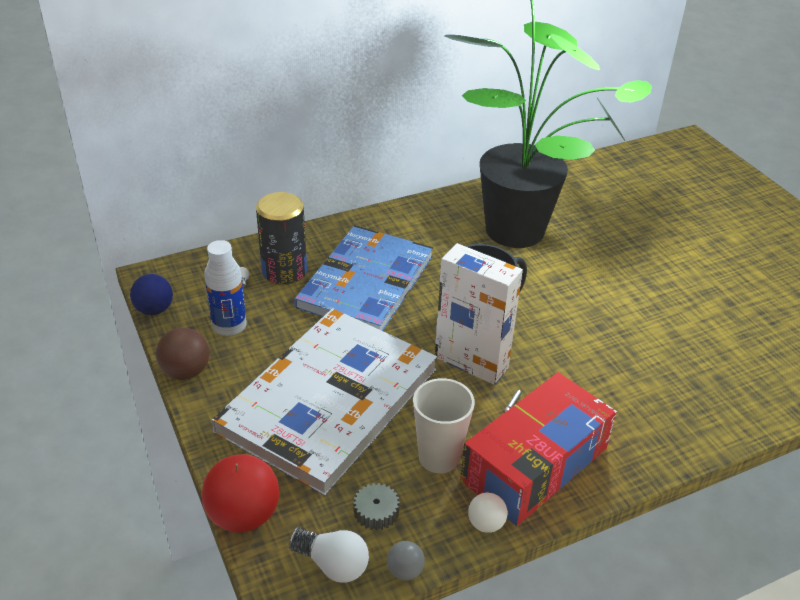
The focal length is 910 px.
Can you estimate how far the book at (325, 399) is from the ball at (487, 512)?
0.255 metres.
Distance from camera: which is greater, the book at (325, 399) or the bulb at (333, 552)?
The book.
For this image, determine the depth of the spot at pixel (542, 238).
1.425 metres.
